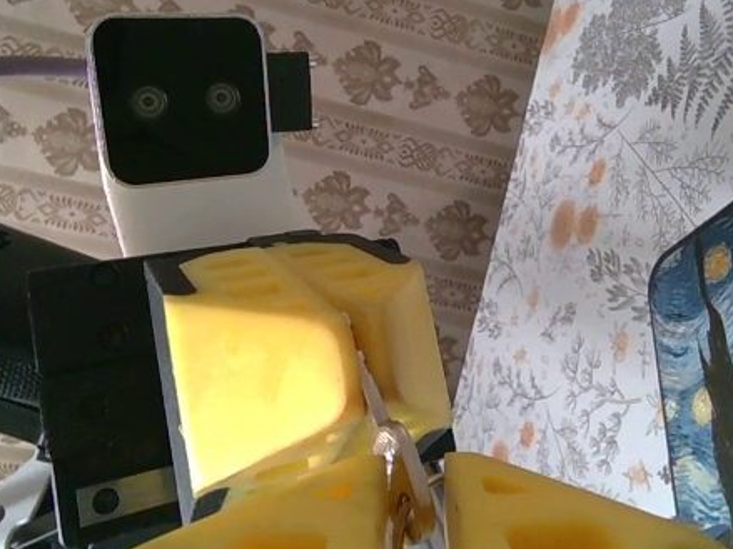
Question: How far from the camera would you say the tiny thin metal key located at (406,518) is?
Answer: About 8.6 cm

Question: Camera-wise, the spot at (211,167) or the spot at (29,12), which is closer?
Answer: The spot at (211,167)

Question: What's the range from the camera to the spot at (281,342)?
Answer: About 10.2 cm

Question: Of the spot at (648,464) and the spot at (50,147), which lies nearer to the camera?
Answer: The spot at (648,464)

